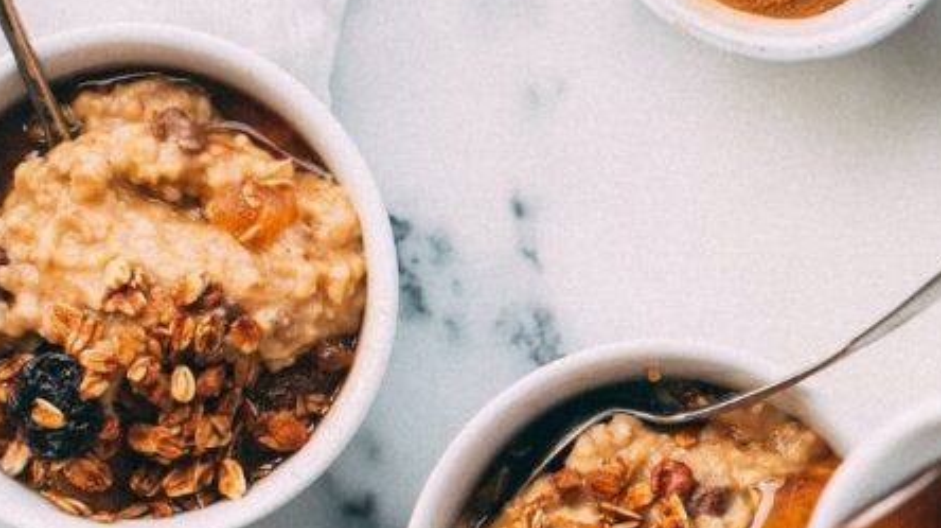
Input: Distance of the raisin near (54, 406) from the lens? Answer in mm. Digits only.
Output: 614
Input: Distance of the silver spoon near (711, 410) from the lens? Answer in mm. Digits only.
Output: 623
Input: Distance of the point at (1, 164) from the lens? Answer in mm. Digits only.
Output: 637
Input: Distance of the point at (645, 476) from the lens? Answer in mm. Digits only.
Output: 627
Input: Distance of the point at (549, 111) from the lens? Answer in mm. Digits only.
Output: 688
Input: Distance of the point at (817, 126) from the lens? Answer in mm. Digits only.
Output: 685
